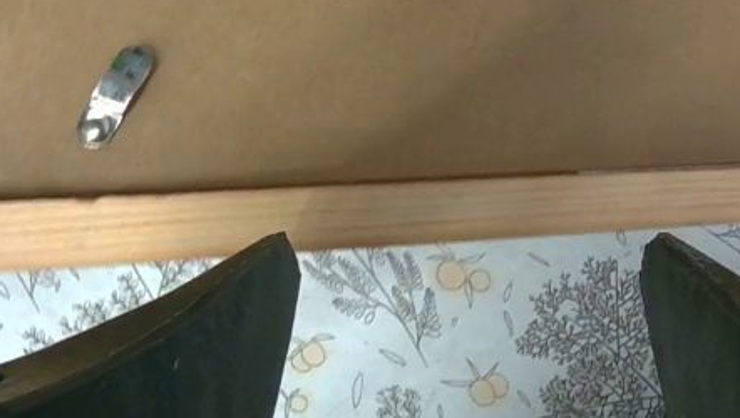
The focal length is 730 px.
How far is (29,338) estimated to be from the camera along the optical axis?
0.958 feet

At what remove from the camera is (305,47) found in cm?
15.9

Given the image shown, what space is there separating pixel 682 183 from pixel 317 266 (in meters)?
0.153

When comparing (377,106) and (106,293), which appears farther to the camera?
(106,293)

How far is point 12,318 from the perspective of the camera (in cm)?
29.1

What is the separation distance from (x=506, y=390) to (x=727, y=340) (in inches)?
7.46

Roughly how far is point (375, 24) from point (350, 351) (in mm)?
153

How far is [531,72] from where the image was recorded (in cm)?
16.0

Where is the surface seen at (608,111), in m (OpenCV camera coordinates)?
(0.055, -0.022, 0.160)

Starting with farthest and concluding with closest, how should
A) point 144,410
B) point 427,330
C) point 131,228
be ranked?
point 427,330 → point 131,228 → point 144,410

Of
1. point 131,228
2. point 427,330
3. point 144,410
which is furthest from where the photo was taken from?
point 427,330

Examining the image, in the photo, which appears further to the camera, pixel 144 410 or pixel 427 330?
pixel 427 330

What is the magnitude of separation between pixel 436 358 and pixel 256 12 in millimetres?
163

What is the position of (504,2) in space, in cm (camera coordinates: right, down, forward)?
(3.1, -4.7, 15.9)

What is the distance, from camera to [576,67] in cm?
16.0

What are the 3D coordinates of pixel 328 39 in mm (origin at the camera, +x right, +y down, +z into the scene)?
(-9, -37, 159)

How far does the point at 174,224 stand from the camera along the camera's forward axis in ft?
0.506

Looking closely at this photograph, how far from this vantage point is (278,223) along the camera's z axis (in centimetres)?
15.3

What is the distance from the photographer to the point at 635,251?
0.263m

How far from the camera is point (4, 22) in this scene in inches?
6.14

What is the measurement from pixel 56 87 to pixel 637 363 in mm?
217

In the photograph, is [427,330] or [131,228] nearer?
[131,228]

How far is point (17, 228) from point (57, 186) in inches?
0.46
